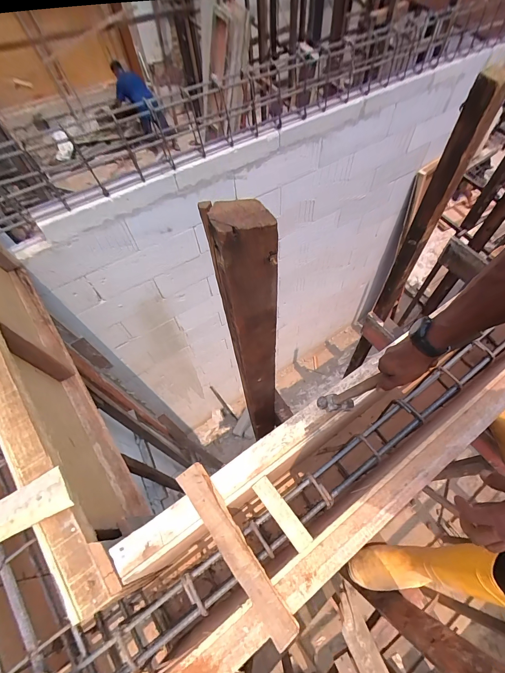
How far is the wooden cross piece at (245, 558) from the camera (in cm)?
57.8
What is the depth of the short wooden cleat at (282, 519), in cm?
61.0
